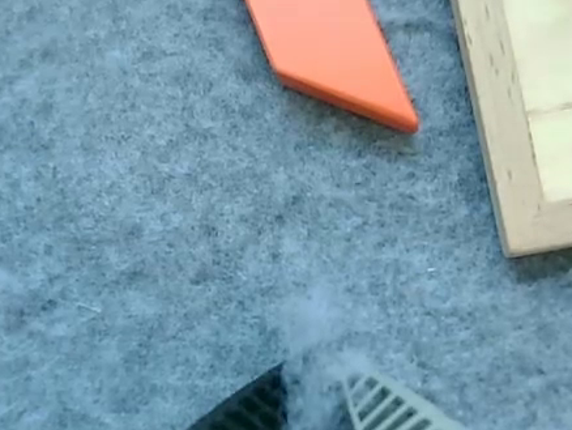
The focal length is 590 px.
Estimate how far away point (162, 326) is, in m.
0.137
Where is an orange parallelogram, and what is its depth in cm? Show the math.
Position in the image: (321, 33)
Edge pixels: (270, 64), (376, 20)
Size in pixels = √((376 − 270)² + (64 − 20)²) = 115 px
Actual size ≈ 2.5 cm
Distance from the camera = focal length × actual size ÷ size in pixels = 590 × 2.5 ÷ 115 = 12.8 cm
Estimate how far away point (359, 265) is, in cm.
13.3
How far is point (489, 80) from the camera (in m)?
0.123
